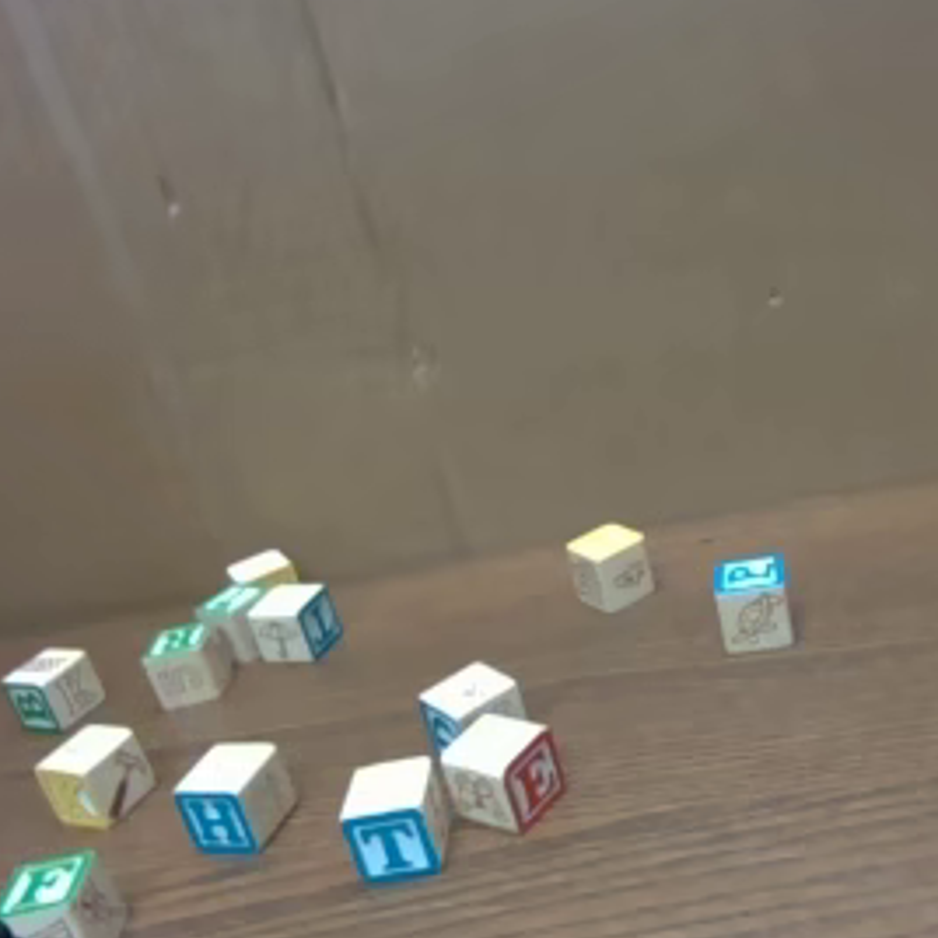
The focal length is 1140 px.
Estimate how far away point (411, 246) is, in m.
0.582
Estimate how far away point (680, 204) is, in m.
0.563
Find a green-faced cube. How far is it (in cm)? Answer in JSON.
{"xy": [57, 908], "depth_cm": 38.4}
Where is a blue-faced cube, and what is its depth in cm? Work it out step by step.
Position in the image: (236, 789)
Edge pixels: (176, 798), (295, 798)
Apparent span = 295 - 176 = 119 px
Physical span ≈ 4.4 cm
Distance = focal length * physical span / apparent span = 1140 * 4.4 / 119 = 42.2 cm
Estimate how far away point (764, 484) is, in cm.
62.9
